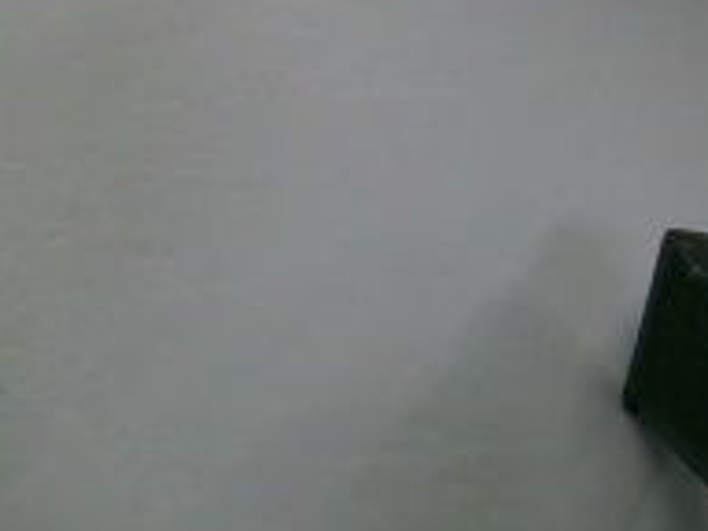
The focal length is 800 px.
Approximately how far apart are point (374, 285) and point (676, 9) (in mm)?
71

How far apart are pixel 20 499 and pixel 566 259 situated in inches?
2.98

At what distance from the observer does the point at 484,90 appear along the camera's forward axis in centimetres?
12.4

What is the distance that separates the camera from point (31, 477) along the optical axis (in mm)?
86

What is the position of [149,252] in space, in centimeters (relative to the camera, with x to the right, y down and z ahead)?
(-2.7, -0.2, 10.1)

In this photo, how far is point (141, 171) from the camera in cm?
10.6

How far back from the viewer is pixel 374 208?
4.37 inches

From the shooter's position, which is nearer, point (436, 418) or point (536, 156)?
point (436, 418)

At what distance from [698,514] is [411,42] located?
2.89 inches

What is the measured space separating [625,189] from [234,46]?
59mm

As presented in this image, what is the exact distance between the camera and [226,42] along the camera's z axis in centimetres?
11.8

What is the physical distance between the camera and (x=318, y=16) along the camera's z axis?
0.124 metres

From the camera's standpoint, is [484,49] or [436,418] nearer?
[436,418]

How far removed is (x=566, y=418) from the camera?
0.339ft

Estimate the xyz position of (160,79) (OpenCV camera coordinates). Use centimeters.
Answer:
(-2.8, -2.7, 11.3)

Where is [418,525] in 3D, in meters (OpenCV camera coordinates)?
(0.007, 0.030, 0.094)

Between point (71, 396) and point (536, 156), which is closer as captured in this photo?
point (71, 396)

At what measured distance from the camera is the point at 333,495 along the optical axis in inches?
3.67

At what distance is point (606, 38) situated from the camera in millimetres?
133

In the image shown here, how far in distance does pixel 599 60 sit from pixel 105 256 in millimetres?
80

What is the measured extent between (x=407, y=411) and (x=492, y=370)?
1.2 centimetres
